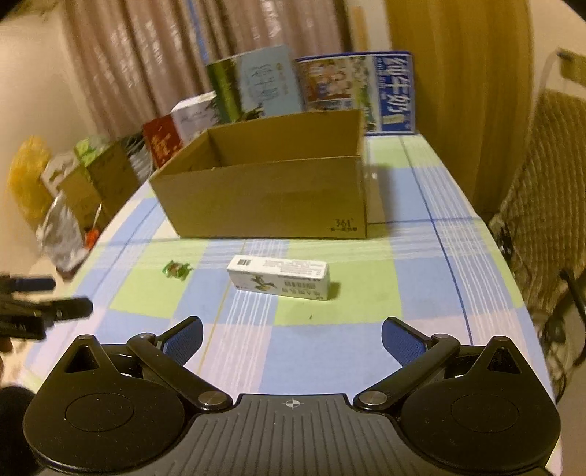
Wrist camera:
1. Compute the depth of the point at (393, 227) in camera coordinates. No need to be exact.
39 cm.
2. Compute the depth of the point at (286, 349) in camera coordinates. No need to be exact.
28 cm.
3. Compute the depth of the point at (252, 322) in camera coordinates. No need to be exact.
32 cm.
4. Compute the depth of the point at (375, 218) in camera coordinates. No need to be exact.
41 cm.
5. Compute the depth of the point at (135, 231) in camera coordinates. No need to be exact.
54 cm.
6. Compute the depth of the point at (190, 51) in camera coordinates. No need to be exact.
118 cm.
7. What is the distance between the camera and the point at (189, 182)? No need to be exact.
38 cm.
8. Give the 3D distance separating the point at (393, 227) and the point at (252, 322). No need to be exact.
24 cm.
